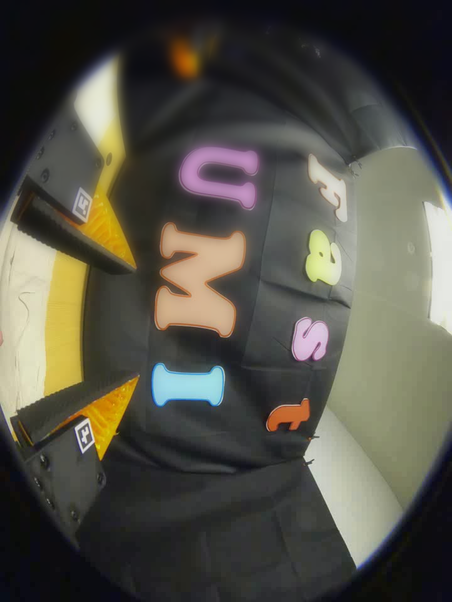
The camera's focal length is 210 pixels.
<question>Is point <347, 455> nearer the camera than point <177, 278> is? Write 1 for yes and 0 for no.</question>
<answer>0</answer>
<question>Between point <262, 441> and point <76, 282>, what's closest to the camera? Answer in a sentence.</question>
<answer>Of the two, point <262, 441> and point <76, 282>, the one nearest the camera is point <76, 282>.</answer>
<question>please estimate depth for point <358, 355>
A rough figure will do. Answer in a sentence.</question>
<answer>Relative to the camera, point <358, 355> sits at a depth of 168 cm.</answer>
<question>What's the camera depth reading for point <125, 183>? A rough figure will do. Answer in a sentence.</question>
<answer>The z-distance from the camera to point <125, 183> is 57 cm.</answer>
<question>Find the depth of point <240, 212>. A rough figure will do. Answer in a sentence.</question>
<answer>Point <240, 212> lies at roughly 65 cm from the camera.</answer>
